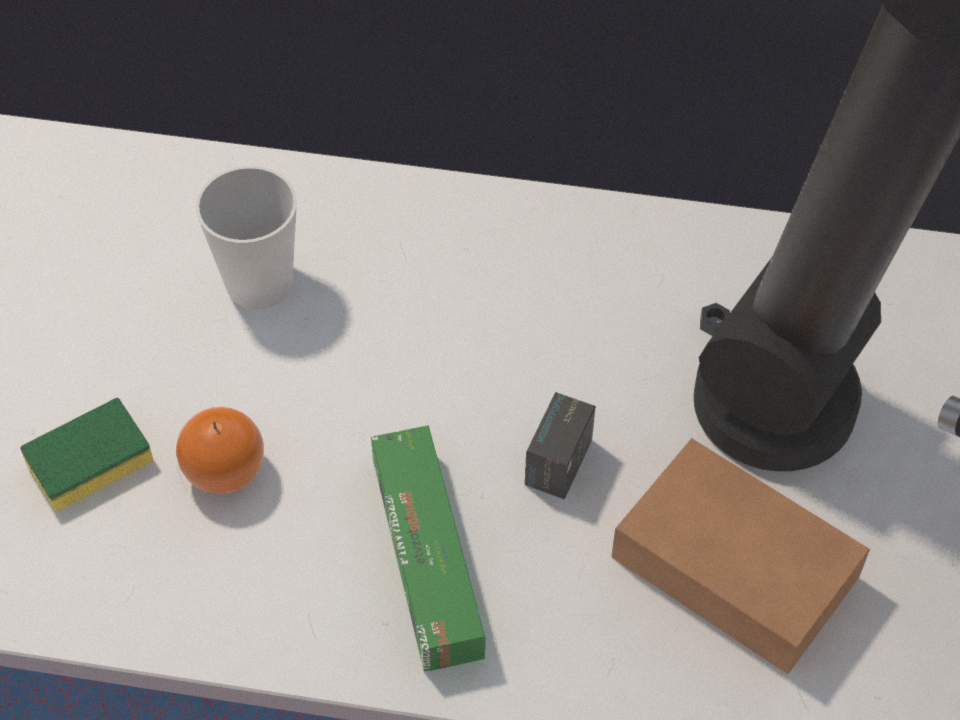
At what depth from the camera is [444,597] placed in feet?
4.497

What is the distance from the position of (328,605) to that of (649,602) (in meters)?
0.263

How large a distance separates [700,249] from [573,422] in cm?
27.1

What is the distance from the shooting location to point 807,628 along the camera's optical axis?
1.345 metres

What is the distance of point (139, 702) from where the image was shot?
224.0cm

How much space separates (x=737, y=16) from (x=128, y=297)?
2.242 feet

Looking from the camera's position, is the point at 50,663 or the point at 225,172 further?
the point at 225,172

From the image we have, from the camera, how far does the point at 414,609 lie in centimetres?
136.4

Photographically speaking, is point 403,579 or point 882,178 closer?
point 882,178

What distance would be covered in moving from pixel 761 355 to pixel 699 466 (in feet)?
0.370

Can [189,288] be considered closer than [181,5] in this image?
Yes

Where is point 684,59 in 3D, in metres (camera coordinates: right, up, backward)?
(0.218, 0.320, -1.832)

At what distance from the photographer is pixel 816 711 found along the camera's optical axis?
1358 mm

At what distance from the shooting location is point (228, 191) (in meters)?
1.549

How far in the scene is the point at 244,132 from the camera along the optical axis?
2.042m

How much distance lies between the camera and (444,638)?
4.428 feet

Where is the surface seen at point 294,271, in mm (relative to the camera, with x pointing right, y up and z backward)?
(-174, 83, -1613)
